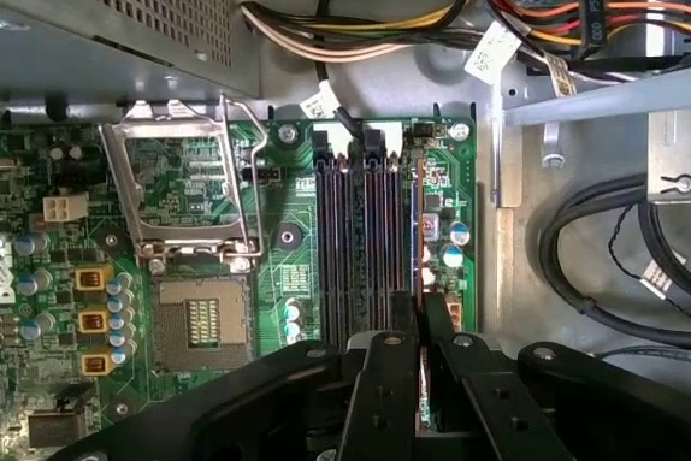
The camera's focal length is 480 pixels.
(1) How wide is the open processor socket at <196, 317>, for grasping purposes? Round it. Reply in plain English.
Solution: For the open processor socket at <196, 317>, the width is 4 cm.
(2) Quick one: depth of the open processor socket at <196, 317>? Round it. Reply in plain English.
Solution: The distance from the camera to the open processor socket at <196, 317> is 20 cm.
